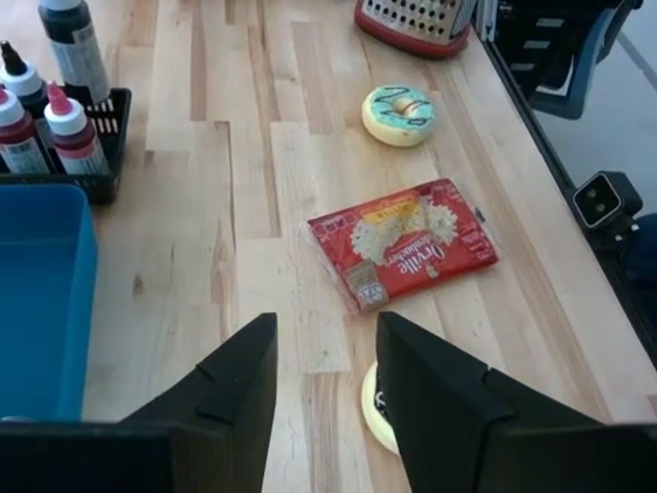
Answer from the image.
What's the donut at pixel x=397, y=107's width?
roughly 78 millimeters
I want the one farther from the camera, the grater or the small dark bottle at pixel x=69, y=36.
The grater lies farther out.
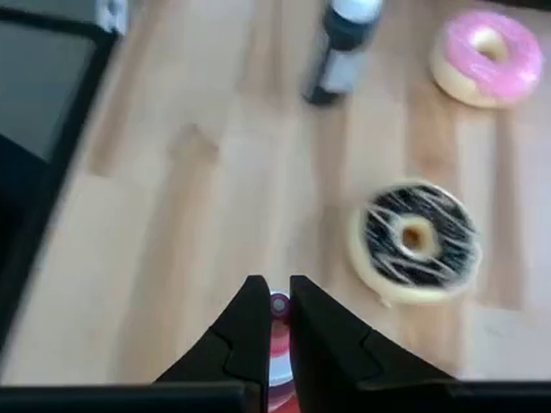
What's the chocolate donut at pixel x=416, y=251's width?
roughly 78 millimeters
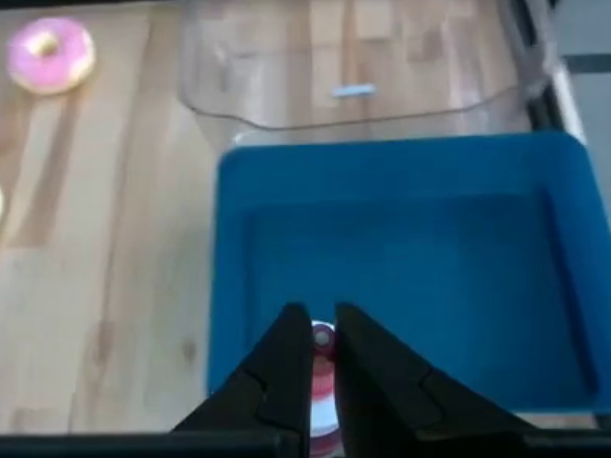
What's the pink donut's width?
roughly 79 millimeters
